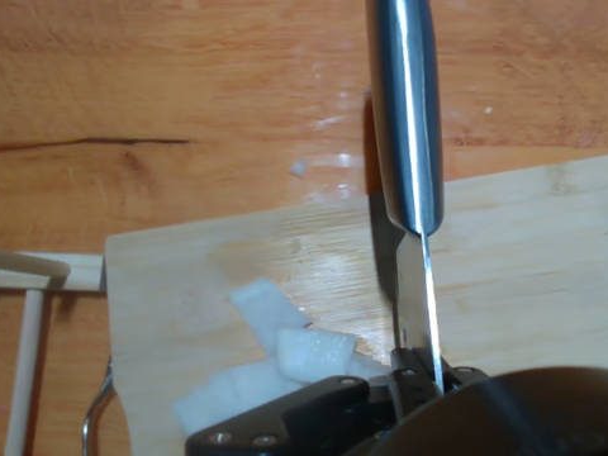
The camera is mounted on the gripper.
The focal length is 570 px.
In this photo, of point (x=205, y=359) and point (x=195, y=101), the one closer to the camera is point (x=205, y=359).
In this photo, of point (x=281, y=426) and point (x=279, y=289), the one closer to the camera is point (x=281, y=426).
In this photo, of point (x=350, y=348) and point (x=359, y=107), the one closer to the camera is point (x=350, y=348).
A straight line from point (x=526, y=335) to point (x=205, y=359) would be sixteen centimetres long.
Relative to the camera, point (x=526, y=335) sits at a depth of twenty-eight centimetres.
